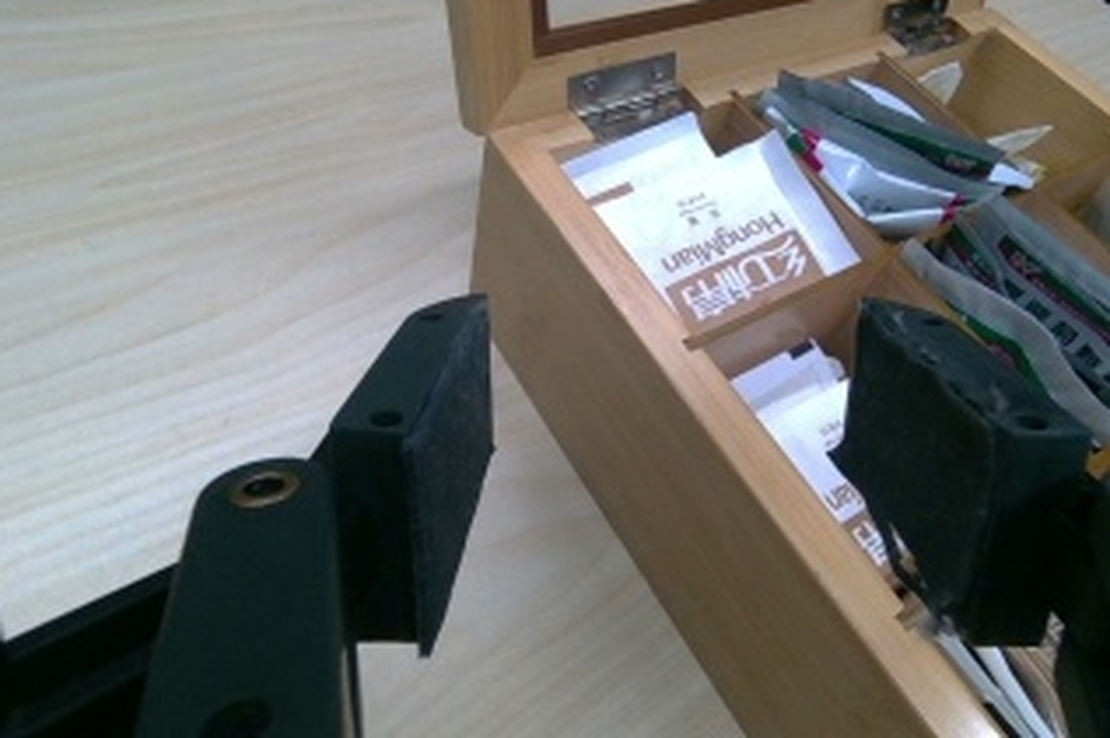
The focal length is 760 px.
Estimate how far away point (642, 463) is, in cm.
18.9
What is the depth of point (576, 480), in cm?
22.7
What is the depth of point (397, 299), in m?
0.253
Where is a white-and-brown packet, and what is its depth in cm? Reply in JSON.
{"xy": [709, 229], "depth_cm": 20.6}
